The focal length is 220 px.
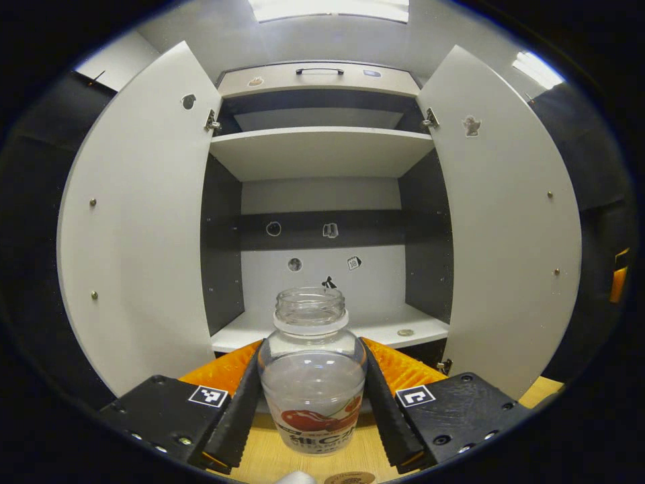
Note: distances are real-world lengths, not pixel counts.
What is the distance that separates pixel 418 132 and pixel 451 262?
0.336 meters

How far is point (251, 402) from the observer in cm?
7.4

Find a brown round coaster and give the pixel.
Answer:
(349, 477)

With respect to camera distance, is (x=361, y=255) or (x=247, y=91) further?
(x=361, y=255)

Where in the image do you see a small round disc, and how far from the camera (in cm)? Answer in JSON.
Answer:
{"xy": [405, 333], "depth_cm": 37.6}

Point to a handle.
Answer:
(320, 71)

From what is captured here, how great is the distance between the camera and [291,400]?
3.19 inches

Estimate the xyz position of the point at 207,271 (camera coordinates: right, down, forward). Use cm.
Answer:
(-21.8, 6.2, 36.7)

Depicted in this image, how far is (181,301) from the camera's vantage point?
25.1 cm

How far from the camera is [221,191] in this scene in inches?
17.42

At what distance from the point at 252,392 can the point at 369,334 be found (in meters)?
0.359

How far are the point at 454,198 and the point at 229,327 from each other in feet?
1.818

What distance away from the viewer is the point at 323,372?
8.9 cm

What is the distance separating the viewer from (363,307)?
0.602 metres

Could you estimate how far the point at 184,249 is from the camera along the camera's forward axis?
0.897ft

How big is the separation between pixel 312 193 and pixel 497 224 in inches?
18.99

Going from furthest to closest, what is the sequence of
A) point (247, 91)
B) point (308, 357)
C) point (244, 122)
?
point (244, 122) > point (247, 91) > point (308, 357)

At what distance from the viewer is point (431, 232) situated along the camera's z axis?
1.476ft

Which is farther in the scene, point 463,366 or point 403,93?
point 403,93

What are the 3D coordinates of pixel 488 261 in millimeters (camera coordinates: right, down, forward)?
(251, 32, 256)
